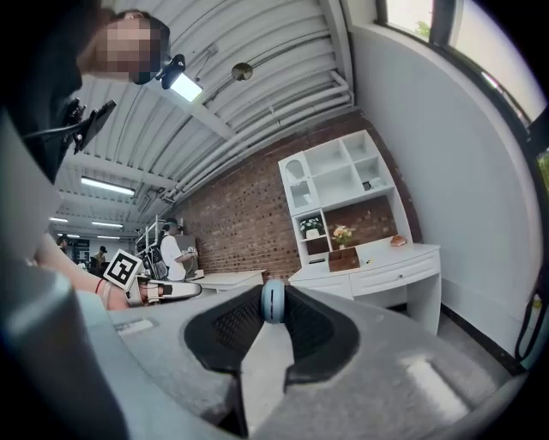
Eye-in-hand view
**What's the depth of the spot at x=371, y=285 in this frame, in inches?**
About 24.1 in.

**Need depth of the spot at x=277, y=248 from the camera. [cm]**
About 163.1 cm.

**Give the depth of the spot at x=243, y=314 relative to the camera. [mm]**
About 73 mm.

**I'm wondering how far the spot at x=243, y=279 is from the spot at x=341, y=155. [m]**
About 1.718 m.

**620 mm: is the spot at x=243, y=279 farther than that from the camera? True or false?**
True.

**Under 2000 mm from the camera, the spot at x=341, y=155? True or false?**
True.

